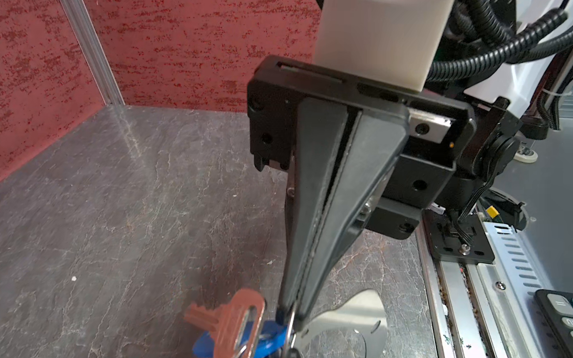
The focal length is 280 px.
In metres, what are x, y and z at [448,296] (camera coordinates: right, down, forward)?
(0.182, 0.125, 0.310)

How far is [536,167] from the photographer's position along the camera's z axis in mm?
480

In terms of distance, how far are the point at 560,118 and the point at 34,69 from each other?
108.3 cm

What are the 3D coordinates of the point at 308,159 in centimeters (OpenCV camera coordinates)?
(0.8, -0.6, 10.9)

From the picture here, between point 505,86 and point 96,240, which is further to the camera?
point 96,240

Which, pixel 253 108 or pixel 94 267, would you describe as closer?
pixel 253 108

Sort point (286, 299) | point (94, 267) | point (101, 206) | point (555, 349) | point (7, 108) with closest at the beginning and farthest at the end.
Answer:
1. point (286, 299)
2. point (555, 349)
3. point (94, 267)
4. point (101, 206)
5. point (7, 108)

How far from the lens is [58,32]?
638 mm

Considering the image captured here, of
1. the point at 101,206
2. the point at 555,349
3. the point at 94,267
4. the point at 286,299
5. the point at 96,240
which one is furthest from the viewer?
the point at 101,206

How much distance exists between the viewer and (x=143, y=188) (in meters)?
0.47

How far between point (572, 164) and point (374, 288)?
435mm

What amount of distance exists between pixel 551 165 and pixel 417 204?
50.6 centimetres

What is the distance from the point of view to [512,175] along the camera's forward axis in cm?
46.7

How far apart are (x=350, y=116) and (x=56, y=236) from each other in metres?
0.46

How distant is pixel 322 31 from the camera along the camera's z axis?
12.6cm

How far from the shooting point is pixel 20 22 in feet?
1.84

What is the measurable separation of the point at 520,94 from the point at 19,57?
0.82m

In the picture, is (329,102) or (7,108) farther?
(7,108)

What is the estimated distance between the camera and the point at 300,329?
0.09 meters

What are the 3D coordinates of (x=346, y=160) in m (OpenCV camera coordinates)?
(0.022, -0.006, 0.107)

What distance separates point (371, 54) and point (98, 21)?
79.3cm

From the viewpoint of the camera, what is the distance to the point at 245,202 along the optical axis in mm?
437

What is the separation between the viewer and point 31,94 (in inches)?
22.88
